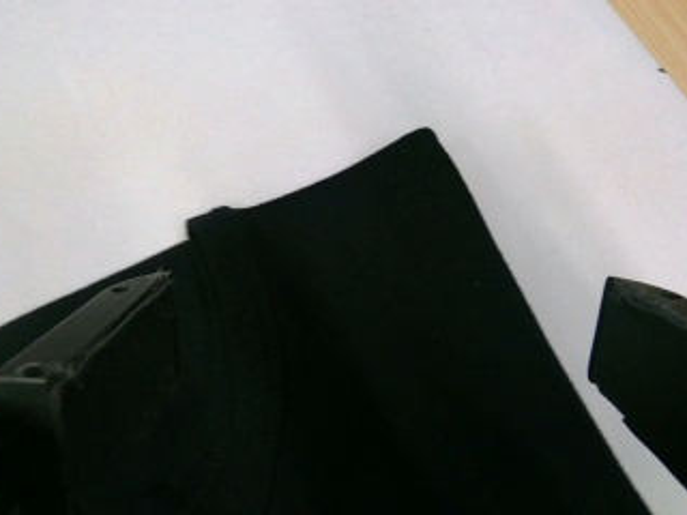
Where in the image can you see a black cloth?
(387, 322)
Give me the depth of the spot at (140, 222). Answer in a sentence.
It's roughly 6.7 inches from the lens.
